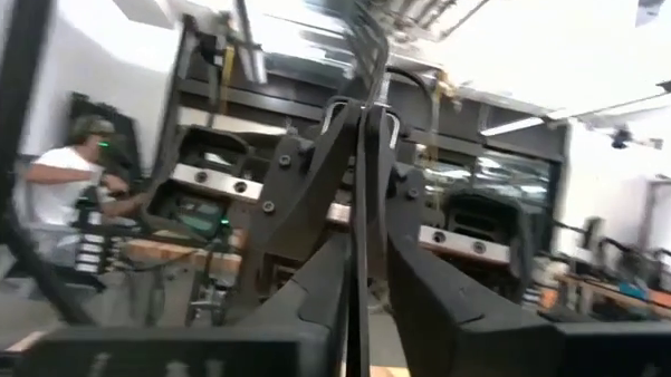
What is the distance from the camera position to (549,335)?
41 millimetres

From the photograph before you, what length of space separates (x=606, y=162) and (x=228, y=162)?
5016 mm

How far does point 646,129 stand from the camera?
3.973 metres

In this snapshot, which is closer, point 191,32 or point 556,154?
point 191,32

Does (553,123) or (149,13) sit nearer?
(149,13)

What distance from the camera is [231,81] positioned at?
3.684 meters

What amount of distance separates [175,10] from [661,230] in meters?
5.062

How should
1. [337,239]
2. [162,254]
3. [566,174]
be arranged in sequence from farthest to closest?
1. [566,174]
2. [162,254]
3. [337,239]

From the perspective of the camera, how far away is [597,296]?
3039mm

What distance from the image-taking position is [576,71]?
362.5cm

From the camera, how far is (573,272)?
11.253 feet

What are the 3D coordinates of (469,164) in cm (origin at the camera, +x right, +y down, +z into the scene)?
(166.3, -29.8, 445.9)

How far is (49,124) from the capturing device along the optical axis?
288.5 cm

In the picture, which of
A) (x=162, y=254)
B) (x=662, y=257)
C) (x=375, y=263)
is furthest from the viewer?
(x=662, y=257)

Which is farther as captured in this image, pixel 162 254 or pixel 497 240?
pixel 162 254

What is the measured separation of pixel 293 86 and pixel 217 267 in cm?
247.3

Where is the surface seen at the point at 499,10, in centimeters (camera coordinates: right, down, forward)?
(143.8, -155.8, 312.0)

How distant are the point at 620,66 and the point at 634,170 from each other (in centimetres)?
120.7

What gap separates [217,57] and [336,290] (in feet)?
11.957

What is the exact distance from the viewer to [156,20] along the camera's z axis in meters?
3.355

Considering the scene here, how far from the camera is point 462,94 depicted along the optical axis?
14.611 ft

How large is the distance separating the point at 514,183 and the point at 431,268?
4916mm

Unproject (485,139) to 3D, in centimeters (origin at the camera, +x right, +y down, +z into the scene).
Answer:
(187.2, -60.7, 448.4)
